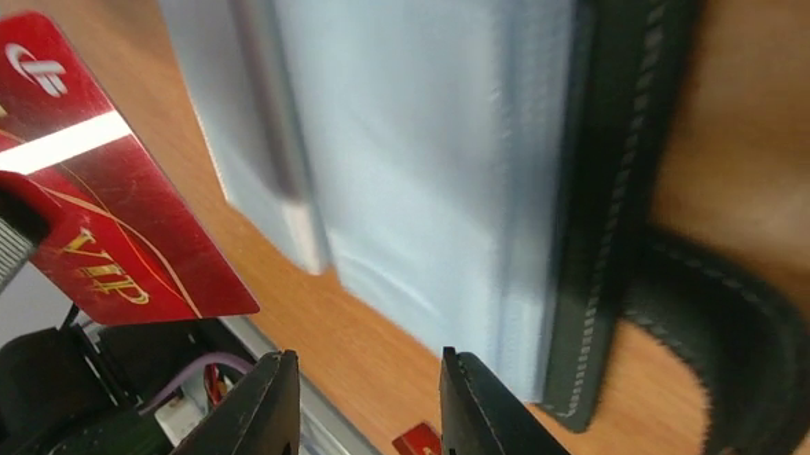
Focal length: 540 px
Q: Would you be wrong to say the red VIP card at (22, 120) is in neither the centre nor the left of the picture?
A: yes
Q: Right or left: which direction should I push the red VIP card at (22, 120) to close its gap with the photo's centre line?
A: right
